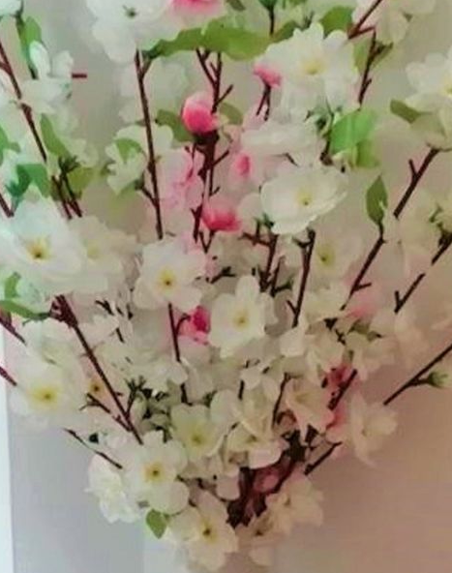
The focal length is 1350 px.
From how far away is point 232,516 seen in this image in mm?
1190

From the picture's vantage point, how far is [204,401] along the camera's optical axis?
1117 mm

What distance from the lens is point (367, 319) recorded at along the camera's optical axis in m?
1.14

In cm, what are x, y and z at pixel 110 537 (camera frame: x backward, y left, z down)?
(-145, 13, 27)

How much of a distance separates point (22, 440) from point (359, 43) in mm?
505

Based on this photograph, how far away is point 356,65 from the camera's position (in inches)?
40.2

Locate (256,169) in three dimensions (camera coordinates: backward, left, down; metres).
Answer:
(-1.02, -0.02, -0.09)

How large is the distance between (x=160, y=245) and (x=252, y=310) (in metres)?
0.09

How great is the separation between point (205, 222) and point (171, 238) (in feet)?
0.11

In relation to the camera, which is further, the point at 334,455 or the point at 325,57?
the point at 334,455

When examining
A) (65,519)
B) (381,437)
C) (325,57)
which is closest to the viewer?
(325,57)

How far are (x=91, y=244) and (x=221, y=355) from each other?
0.44 ft

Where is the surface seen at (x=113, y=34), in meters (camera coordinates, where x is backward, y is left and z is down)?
(-0.98, 0.08, -0.18)

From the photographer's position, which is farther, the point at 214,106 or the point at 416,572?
the point at 416,572

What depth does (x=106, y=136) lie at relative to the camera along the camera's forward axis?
125cm

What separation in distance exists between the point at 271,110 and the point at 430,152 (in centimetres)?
13

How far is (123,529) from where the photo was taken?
147 cm

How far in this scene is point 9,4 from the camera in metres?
1.01

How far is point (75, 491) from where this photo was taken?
1377 millimetres

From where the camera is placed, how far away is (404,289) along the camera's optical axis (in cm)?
121

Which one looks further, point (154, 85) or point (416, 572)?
point (416, 572)

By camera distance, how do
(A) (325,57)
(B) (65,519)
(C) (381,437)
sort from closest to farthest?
(A) (325,57) < (C) (381,437) < (B) (65,519)

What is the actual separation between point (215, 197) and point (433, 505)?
0.39 meters
